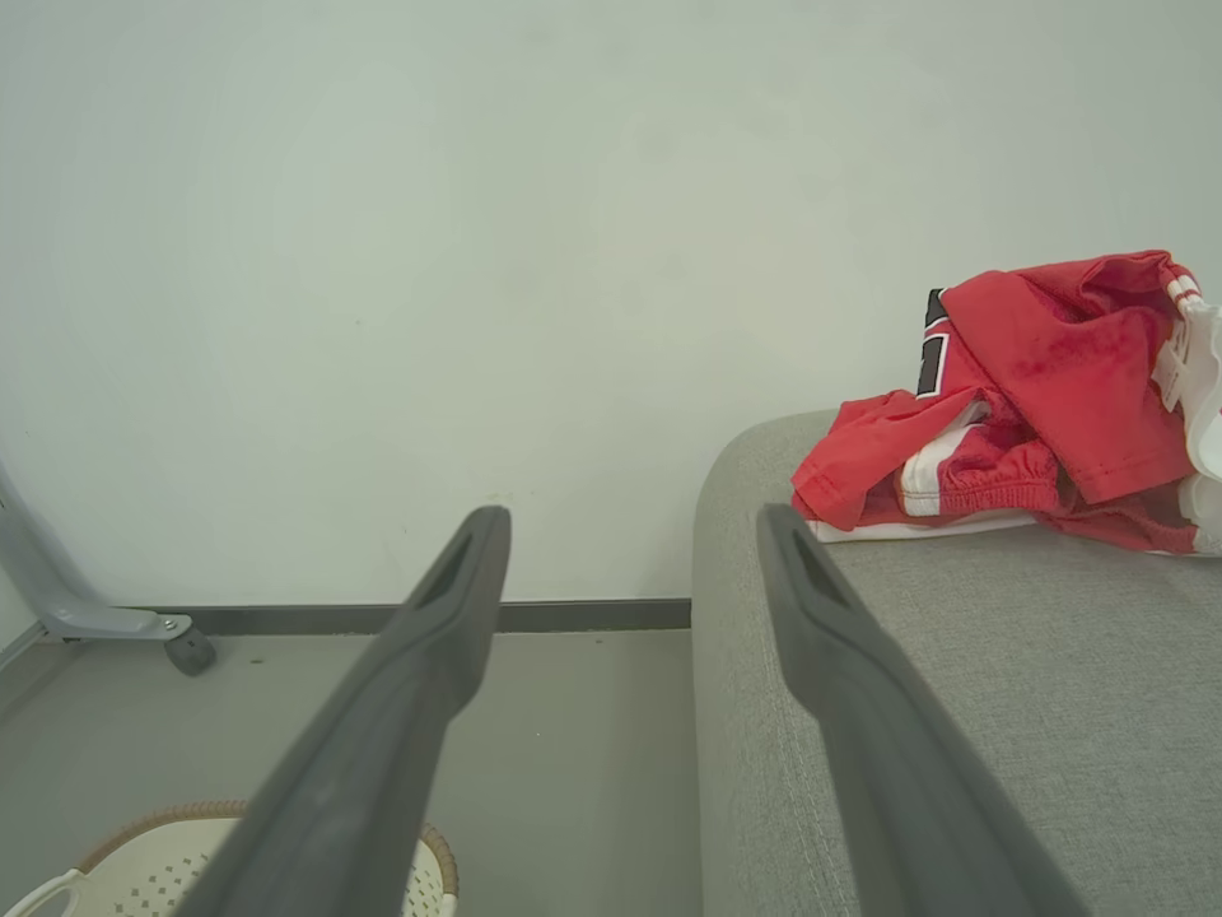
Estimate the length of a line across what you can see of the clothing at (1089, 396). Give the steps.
Real size ≈ 15.6 cm
Opposite edges: (1080, 536), (1100, 257)
Apparent size = √((1100 − 1080)² + (536 − 257)²) = 280 px
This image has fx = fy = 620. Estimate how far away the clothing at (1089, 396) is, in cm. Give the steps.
Depth = focal length × real size ÷ apparent size = 620 × 15.6 ÷ 280 = 34.5 cm
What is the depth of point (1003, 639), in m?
0.314
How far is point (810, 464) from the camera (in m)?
0.411
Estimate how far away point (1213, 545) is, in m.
0.324
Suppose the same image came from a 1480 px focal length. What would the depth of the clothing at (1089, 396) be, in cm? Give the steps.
Depth = focal length × real size ÷ apparent size = 1480 × 15.6 ÷ 280 = 82.5 cm
